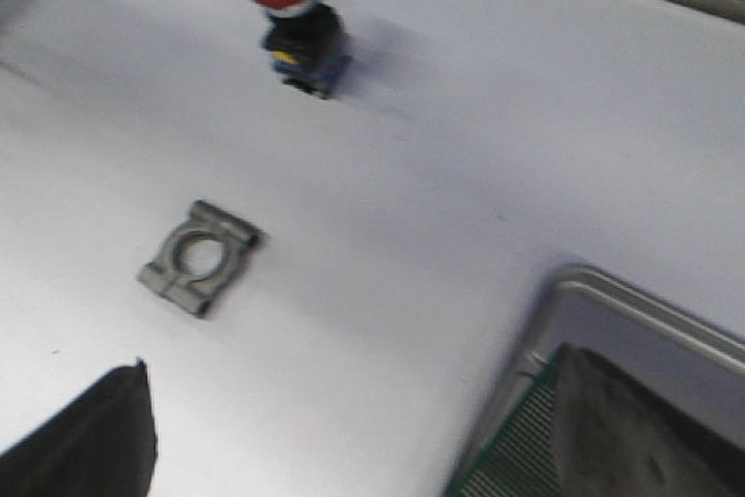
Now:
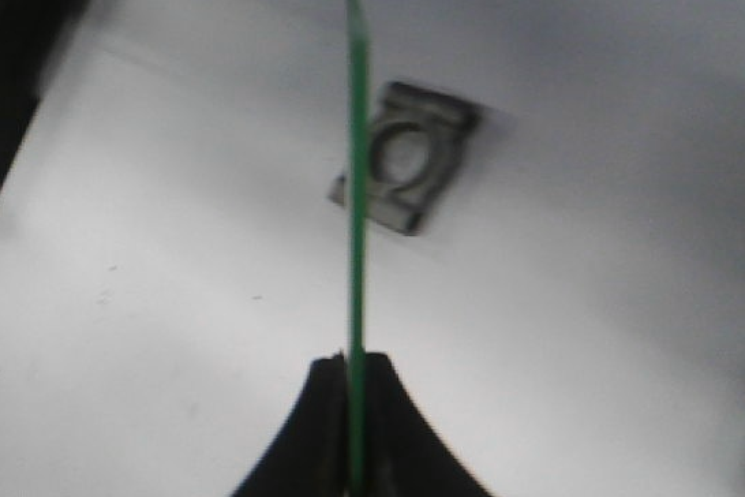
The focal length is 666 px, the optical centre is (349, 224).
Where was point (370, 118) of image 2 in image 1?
[180, 224]
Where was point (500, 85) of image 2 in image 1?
[280, 219]
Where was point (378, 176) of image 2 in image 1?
[179, 268]
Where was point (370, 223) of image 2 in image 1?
[168, 303]
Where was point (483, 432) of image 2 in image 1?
[229, 472]
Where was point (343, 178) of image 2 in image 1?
[150, 265]
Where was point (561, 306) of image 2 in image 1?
[299, 380]
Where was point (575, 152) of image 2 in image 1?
[323, 274]
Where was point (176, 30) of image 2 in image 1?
[16, 118]
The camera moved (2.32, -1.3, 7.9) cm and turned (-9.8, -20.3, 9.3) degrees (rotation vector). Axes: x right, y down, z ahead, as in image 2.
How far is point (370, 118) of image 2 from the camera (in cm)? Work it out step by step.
In image 1: (180, 224)
Lens distortion: small
With the camera's turn undone = (180, 224) rotated by (9.8, 20.3, -9.3) degrees = (412, 118)
Parallax in x = 412 − 370 = 42 px
Pixels from centre = 412 − 349 = 63 px
Depth = (focal length × move right − pixels from centre × move ahead) / parallax = (666 × 2.32 − 63 × 7.9) / 42 = (1545.12 − 497.7) / 42 = 1047.42 / 42 = 24.9 cm
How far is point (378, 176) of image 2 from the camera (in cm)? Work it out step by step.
In image 1: (179, 268)
Lens distortion: small
With the camera's turn undone = (179, 268) rotated by (9.8, 20.3, -9.3) degrees = (418, 161)
Parallax in x = 418 − 378 = 40 px
Pixels from centre = 418 − 349 = 69 px
Depth = (focal length × move right − pixels from centre × move ahead) / parallax = (666 × 2.32 − 69 × 7.9) / 40 = (1545.12 − 545.1) / 40 = 1000.02 / 40 = 25.0 cm
